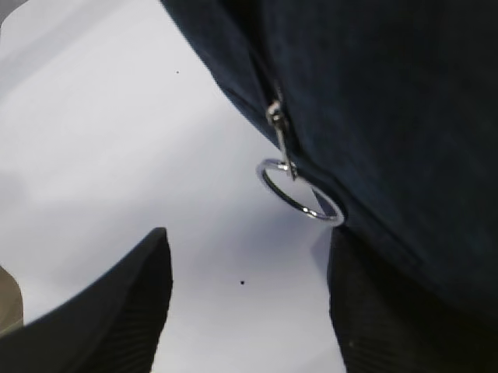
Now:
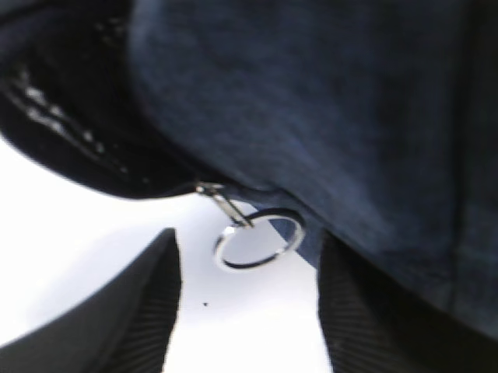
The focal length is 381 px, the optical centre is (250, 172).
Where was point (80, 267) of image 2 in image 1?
[125, 231]
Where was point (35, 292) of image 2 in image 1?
[76, 249]
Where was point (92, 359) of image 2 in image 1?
on the gripper
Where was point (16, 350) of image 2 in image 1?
on the gripper
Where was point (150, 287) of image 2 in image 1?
on the gripper
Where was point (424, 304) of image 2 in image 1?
on the gripper
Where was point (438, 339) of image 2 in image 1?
on the gripper
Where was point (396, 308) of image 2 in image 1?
on the gripper
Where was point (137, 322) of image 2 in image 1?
on the gripper
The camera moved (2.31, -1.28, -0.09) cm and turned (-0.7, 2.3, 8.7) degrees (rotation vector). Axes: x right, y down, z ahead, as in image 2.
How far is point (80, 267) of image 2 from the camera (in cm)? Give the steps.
In image 1: (125, 231)
Lens distortion: small
With the camera's turn undone = (125, 231) rotated by (0.7, -2.3, -8.7) degrees = (118, 247)
Parallax in x = 118 − 80 = 38 px
Pixels from centre = 118 − 250 = -132 px
Depth = (focal length × move right − pixels from centre × move ahead) ÷ parallax = (381 × 2.31 − (-132) × (-0.09)) ÷ 38 = (880.11 − 11.88) ÷ 38 = 868.23 ÷ 38 = 22.8 cm
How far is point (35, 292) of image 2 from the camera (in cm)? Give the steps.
In image 1: (76, 249)
Lens distortion: small
With the camera's turn undone = (76, 249) rotated by (0.7, -2.3, -8.7) degrees = (71, 273)
Parallax in x = 71 − 35 = 36 px
Pixels from centre = 71 − 250 = -179 px
Depth = (focal length × move right − pixels from centre × move ahead) ÷ parallax = (381 × 2.31 − (-179) × (-0.09)) ÷ 36 = (880.11 − 16.11) ÷ 36 = 864 ÷ 36 = 24.0 cm
